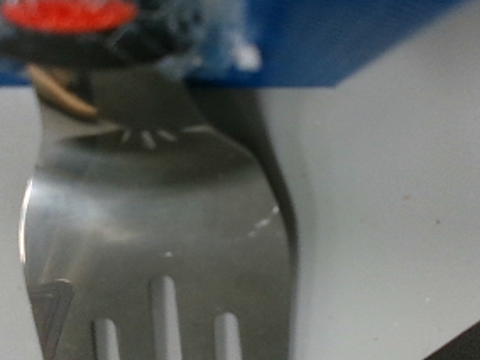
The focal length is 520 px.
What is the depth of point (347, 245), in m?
0.089
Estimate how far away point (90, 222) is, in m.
0.078
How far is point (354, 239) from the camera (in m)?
0.089
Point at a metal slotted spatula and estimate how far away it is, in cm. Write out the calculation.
Pixel: (158, 266)
Edges: (26, 261), (288, 261)
Apparent span = 288 - 26 = 262 px
Physical span ≈ 4.1 cm
Distance = focal length * physical span / apparent span = 520 * 4.1 / 262 = 8.1 cm
